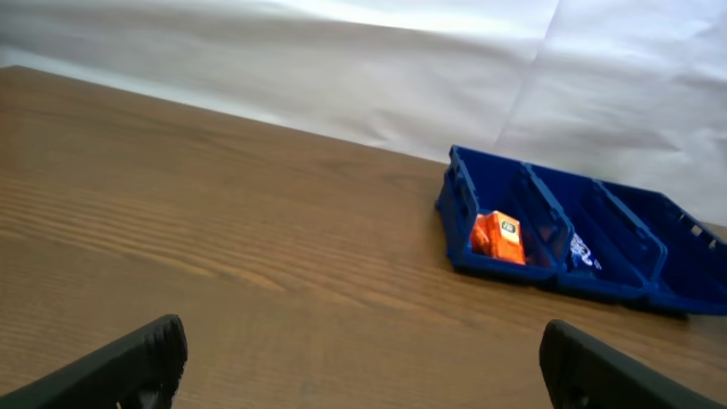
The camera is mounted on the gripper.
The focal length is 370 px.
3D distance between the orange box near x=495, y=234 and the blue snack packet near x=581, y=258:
108 millimeters
